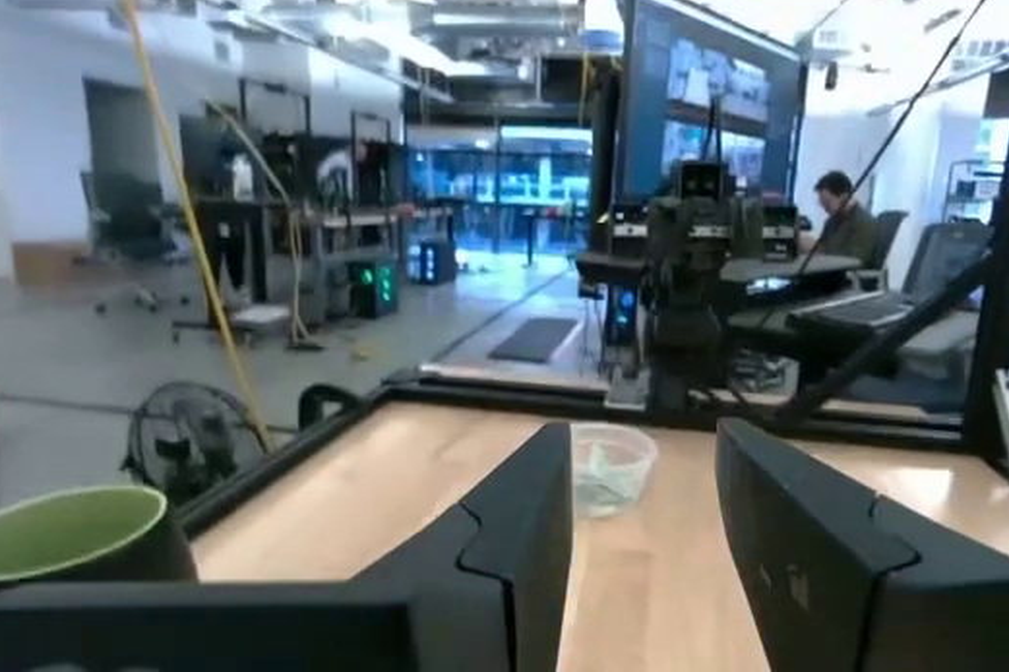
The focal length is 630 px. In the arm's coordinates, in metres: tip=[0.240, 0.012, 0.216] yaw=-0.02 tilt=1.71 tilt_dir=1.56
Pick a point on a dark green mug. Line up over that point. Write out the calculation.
Dark green mug: pixel (84, 535)
Going straight down, the gripper lands: below the image
Gap right in the image ≈ -0.269 m
Gap up in the image ≈ 0.199 m
Image right, in the arm's axes = (cos(yaw), sin(yaw)) = (cos(-0.02), sin(-0.02)) = (1.000, -0.020)
Image up, in the arm's axes = (-sin(yaw), cos(yaw)) = (0.020, 1.000)
Move = gap right · image right + gap up · image up = -0.269 · (1.000, -0.020) + 0.199 · (0.020, 1.000) = (-0.265, 0.204) m
New position = tip + move = (0.240, 0.012) + (-0.265, 0.204) = (-0.025, 0.216) m
Length of the move = √((-0.265)² + 0.204²) = 0.334 m
Lined up to begin with (within 0.02 m)? 0.334 ≥ 0.02, so no
